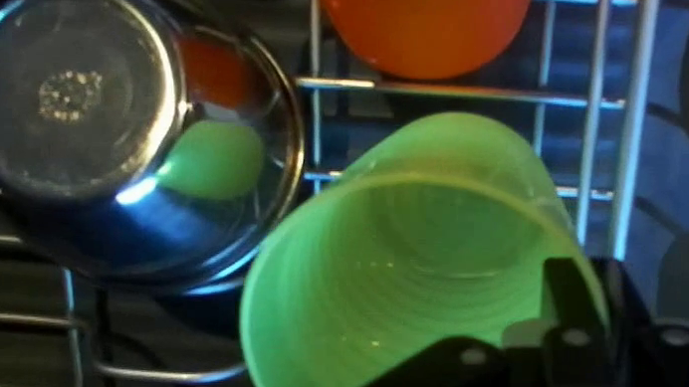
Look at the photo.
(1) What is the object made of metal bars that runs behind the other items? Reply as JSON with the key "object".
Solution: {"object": "wire rack"}
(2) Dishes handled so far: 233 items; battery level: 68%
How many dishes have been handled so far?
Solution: 233 items
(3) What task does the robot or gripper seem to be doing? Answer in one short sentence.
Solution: It seems to be loading or unloading dishes on a wire rack.
(4) What depth does the camera see the point at column 189, row 103 at? In millimeters, please. Leave out the unit.
Solution: 178
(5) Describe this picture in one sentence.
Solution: A close-up view shows a green plastic cup, a shiny metal vessel and part of an orange item on a wire rack, with dark gripper fingers at the lower right.
